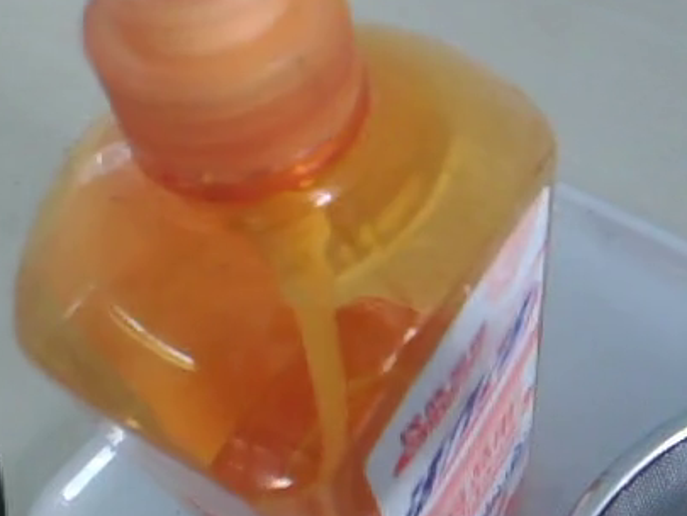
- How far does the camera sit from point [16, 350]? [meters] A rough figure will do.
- Approx. 0.37 meters
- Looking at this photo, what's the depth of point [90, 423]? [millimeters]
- Approx. 340 millimeters
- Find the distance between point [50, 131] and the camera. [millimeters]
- Approx. 460 millimeters
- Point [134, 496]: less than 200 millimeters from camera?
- No
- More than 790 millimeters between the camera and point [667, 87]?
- No
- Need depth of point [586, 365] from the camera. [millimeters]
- Approx. 317 millimeters
